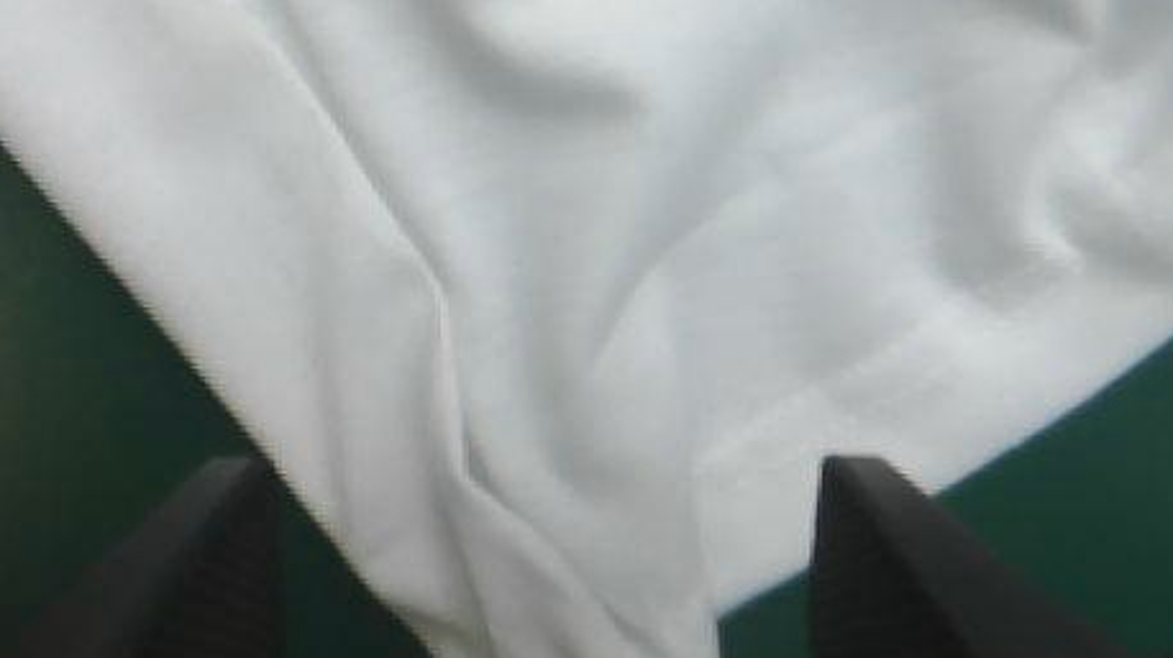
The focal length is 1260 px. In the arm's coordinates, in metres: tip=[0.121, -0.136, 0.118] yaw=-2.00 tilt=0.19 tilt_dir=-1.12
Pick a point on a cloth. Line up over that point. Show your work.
Cloth: pixel (613, 90)
Where the gripper would land: (515, 391)
Error right in the image ≈ 0.013 m
Error up in the image ≈ 0.038 m
Image right, in the arm's axes = (cos(yaw), sin(yaw)) = (cos(-2.00), sin(-2.00)) = (-0.416, -0.909)
Image up, in the arm's axes = (-sin(yaw), cos(yaw)) = (0.909, -0.416)
Move = error right × image right + error up × image up = 0.013 × (-0.416, -0.909) + 0.038 × (0.909, -0.416) = (0.029, -0.028) m
Target = tip + move = (0.121, -0.136) + (0.029, -0.028) = (0.150, -0.164) m
Length of the move = √(0.029² + (-0.028)²) = 0.040 m
Lined up already (within 0.02 m)? 0.040 ≥ 0.02, so no
